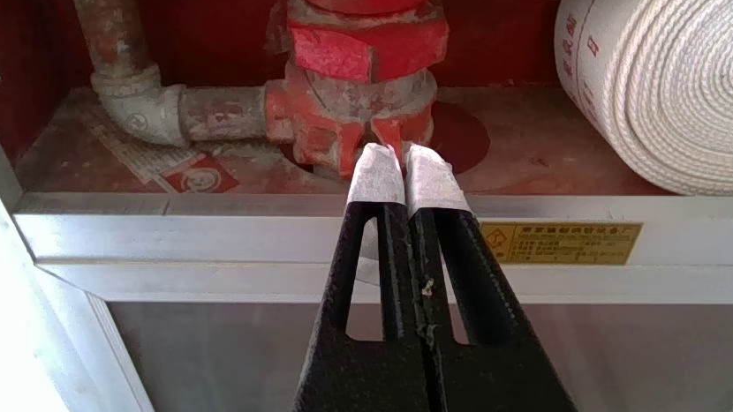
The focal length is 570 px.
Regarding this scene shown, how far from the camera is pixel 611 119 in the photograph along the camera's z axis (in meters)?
0.335

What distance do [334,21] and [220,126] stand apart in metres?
0.122

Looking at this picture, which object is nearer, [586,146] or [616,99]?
[616,99]

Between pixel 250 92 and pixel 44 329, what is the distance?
23.3cm

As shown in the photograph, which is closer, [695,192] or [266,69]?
[695,192]

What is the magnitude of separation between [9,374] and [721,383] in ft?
3.098

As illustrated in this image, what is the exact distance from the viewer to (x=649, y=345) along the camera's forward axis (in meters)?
0.430

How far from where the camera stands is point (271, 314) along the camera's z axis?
1.344 ft

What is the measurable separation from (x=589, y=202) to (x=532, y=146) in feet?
0.267

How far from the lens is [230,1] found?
1.457 ft

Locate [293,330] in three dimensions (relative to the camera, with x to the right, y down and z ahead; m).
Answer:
(-0.054, 0.092, 0.423)

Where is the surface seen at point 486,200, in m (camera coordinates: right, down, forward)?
(0.075, -0.003, 0.360)

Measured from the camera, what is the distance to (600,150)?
1.354ft

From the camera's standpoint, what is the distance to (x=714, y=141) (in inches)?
13.48

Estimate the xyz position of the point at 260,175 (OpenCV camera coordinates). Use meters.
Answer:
(-0.075, -0.022, 0.403)

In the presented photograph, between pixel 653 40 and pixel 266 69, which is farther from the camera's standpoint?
pixel 266 69

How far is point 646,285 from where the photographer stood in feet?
1.248

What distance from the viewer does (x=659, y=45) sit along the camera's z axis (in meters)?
0.308

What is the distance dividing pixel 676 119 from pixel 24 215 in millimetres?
398

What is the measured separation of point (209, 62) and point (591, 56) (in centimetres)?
30.4

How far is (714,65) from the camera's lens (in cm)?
31.6
